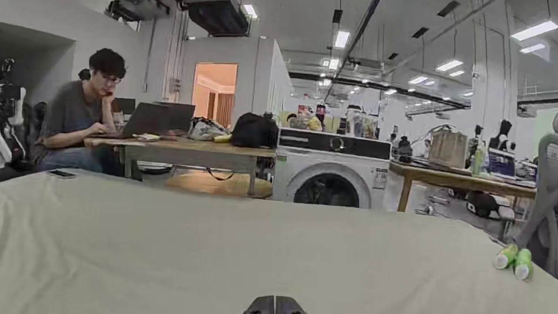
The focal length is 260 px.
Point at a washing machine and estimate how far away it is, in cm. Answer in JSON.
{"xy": [320, 168], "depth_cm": 128.2}
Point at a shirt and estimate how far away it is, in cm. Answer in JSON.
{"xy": [69, 112], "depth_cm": 115.1}
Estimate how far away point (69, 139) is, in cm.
113.4
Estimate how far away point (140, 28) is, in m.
4.992
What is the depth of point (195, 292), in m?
0.379
